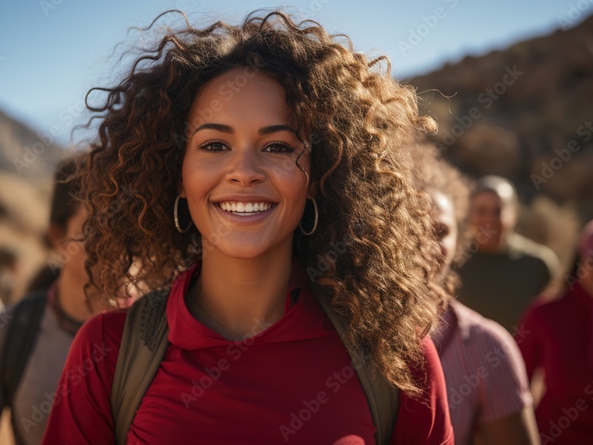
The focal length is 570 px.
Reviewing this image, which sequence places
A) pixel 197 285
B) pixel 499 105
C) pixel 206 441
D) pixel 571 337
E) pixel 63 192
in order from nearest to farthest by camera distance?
1. pixel 206 441
2. pixel 197 285
3. pixel 63 192
4. pixel 571 337
5. pixel 499 105

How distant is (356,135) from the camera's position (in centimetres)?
202

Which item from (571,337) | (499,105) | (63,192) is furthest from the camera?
(499,105)

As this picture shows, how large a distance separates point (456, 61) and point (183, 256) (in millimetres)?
31769

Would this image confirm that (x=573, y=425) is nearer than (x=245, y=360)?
No

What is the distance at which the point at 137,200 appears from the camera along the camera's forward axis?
2100 mm

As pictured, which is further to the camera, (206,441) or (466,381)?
(466,381)

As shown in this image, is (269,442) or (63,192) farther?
(63,192)

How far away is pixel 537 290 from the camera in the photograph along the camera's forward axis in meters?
4.73

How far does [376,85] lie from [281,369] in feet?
3.37

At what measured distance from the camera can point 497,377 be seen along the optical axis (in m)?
2.27

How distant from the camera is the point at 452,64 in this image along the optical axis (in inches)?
1232

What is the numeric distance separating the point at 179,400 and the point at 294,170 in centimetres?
79

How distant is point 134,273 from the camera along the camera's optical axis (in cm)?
233

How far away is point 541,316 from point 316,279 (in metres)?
2.33

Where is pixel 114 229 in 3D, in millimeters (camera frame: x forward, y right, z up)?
(2122, -684, -26)

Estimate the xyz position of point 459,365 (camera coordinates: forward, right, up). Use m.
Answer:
(2.27, 0.63, -0.55)

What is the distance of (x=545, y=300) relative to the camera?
393cm

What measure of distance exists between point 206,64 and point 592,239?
3055mm

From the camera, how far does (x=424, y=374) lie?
1.79 meters

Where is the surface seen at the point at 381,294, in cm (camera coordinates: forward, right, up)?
(197, 29, -24)

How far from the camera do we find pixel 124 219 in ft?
7.01

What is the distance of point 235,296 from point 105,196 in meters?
0.62
